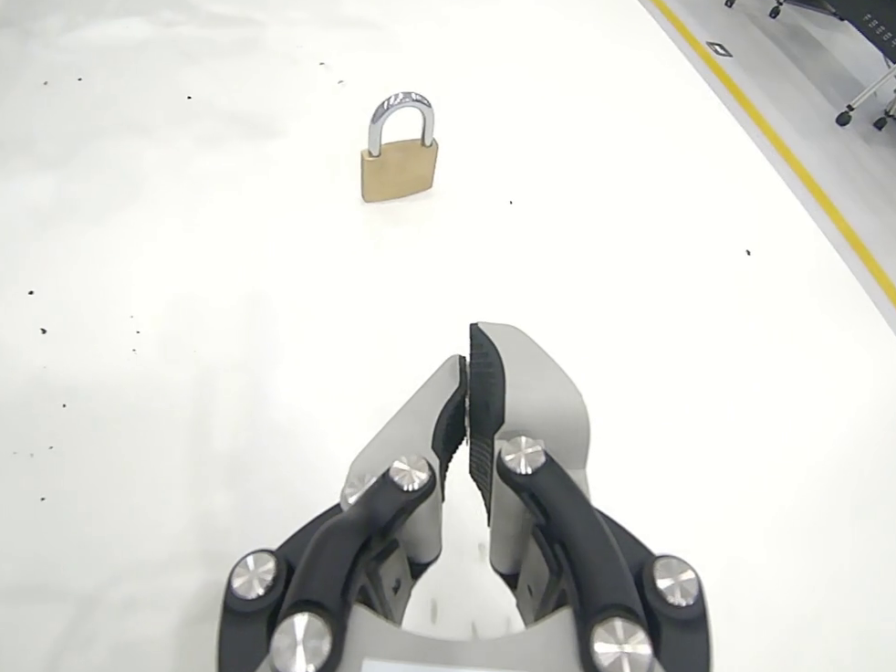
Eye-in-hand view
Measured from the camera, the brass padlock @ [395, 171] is 25 centimeters away.
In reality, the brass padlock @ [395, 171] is 4 centimeters wide.
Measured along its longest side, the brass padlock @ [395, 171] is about 6 centimeters.
